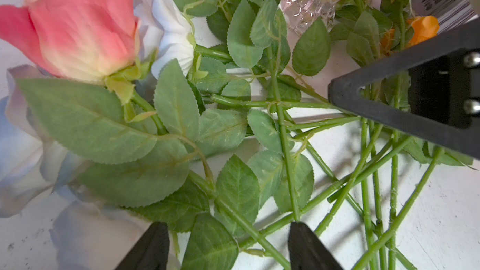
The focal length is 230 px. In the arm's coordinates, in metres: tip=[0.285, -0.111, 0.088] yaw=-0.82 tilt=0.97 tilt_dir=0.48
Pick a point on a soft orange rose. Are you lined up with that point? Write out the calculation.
Soft orange rose: at (72, 29)
Where the gripper would land if lowered straight down: (205, 233)
Offset right in the image ≈ -0.075 m
Offset up in the image ≈ 0.078 m
Image right, in the arm's axes = (cos(yaw), sin(yaw)) = (cos(-0.82), sin(-0.82)) = (0.682, -0.731)
Image up, in the arm's axes = (-sin(yaw), cos(yaw)) = (0.731, 0.682)
Move = offset right · image right + offset up · image up = -0.075 · (0.682, -0.731) + 0.078 · (0.731, 0.682) = (0.006, 0.108) m
Goal = tip + move = (0.285, -0.111) + (0.006, 0.108) = (0.291, -0.003) m
Distance to move = √(0.006² + 0.108²) = 0.108 m
Lined up (within 0.02 m)? 0.108 ≥ 0.02, so no
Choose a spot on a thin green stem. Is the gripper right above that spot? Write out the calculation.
Thin green stem: at (403, 259)
Where the gripper would land if lowered straight down: (205, 233)
Offset right in the image ≈ 0.210 m
Offset up in the image ≈ -0.025 m
Image right, in the arm's axes = (cos(yaw), sin(yaw)) = (cos(-0.82), sin(-0.82)) = (0.682, -0.731)
Image up, in the arm's axes = (-sin(yaw), cos(yaw)) = (0.731, 0.682)
Move = offset right · image right + offset up · image up = 0.210 · (0.682, -0.731) + (-0.025) · (0.731, 0.682) = (0.125, -0.171) m
Goal = tip + move = (0.285, -0.111) + (0.125, -0.171) = (0.410, -0.282) m
Distance to move = √(0.125² + (-0.171)²) = 0.212 m
Lined up (within 0.02 m)? 0.212 ≥ 0.02, so no
